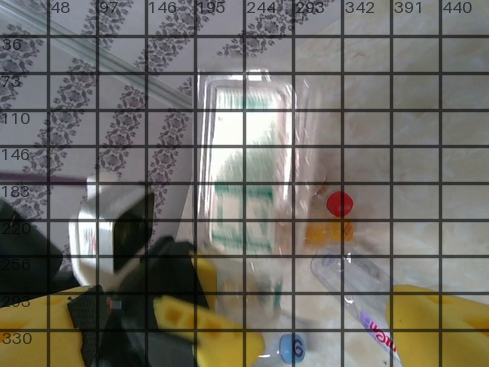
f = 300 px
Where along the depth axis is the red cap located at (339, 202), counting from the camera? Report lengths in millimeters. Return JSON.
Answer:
{"answer_mm": 364}
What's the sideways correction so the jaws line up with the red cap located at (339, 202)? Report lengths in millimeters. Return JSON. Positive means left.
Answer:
{"left_mm": -116}
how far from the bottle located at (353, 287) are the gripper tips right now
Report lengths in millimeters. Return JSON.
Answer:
{"answer_mm": 304}
